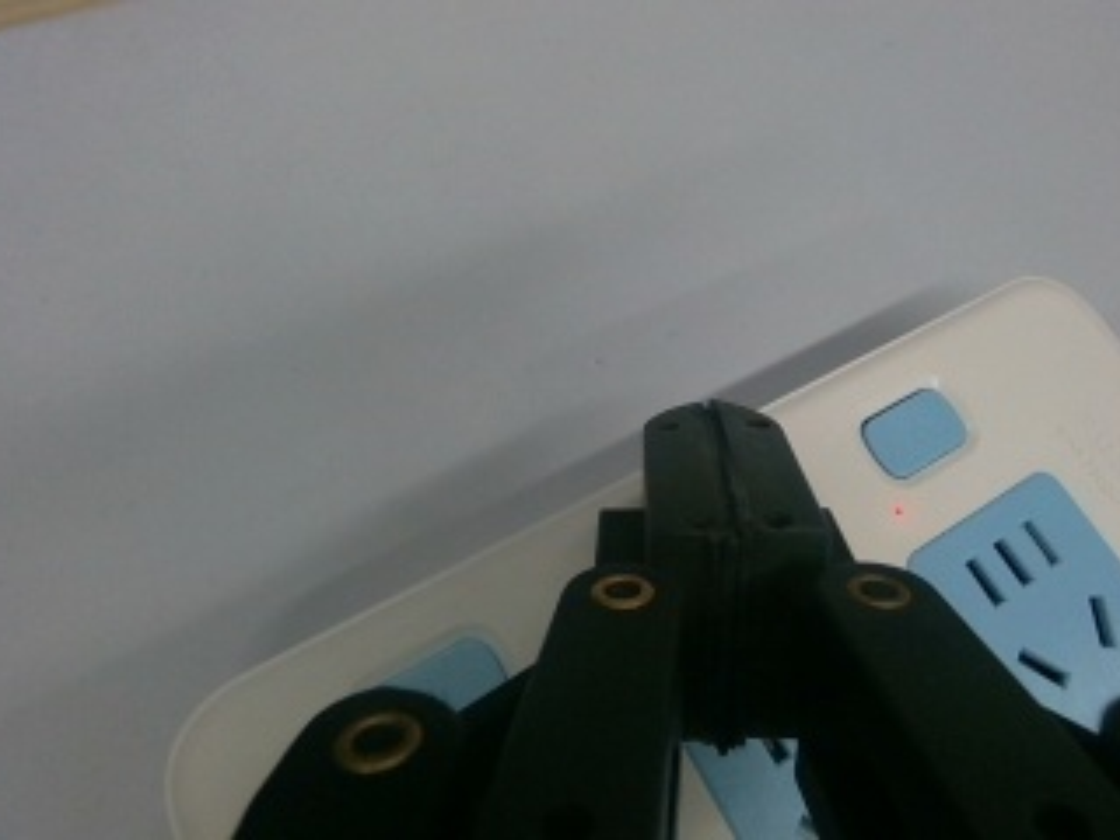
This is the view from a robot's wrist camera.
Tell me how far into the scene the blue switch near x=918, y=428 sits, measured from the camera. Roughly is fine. That's 12 cm.
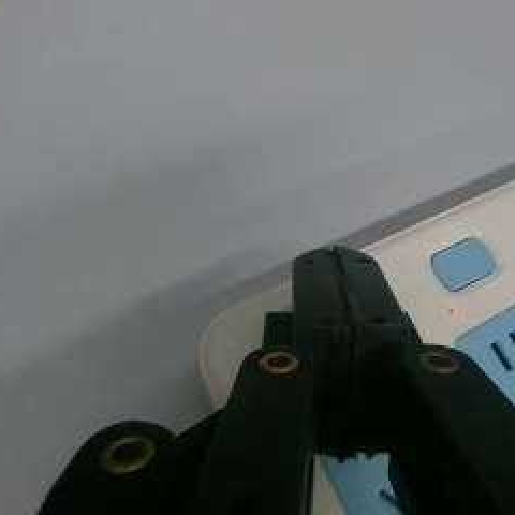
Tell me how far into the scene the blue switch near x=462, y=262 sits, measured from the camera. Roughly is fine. That's 12 cm.
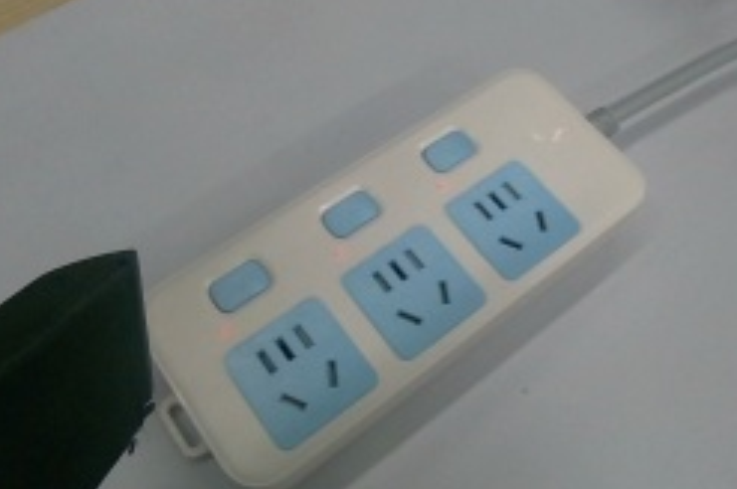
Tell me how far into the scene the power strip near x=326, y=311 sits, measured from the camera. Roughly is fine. That's 20 cm.
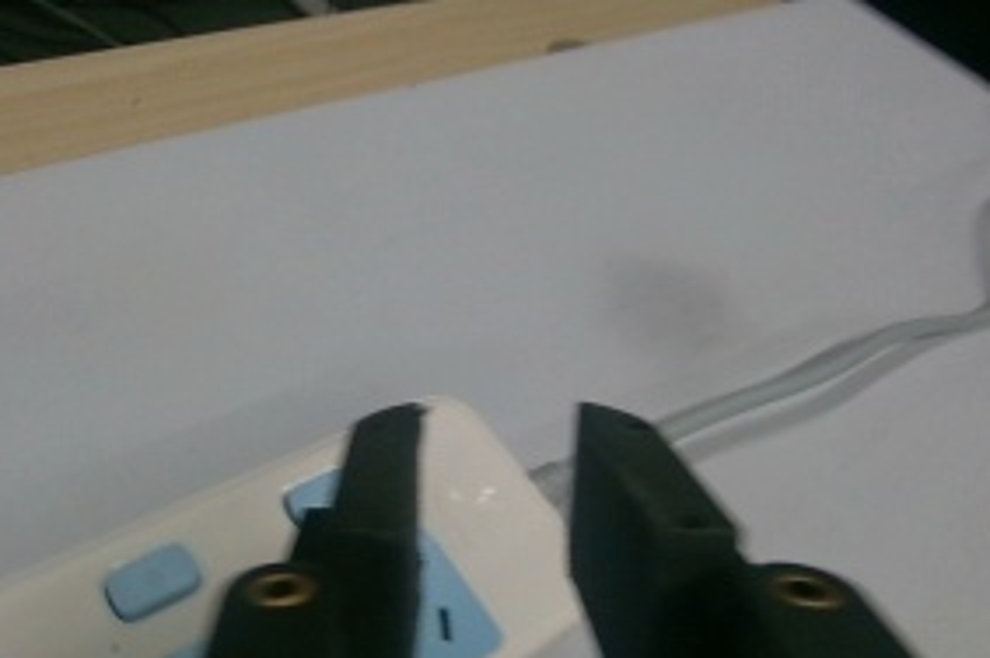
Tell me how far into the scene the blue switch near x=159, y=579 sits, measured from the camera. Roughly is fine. That's 16 cm.
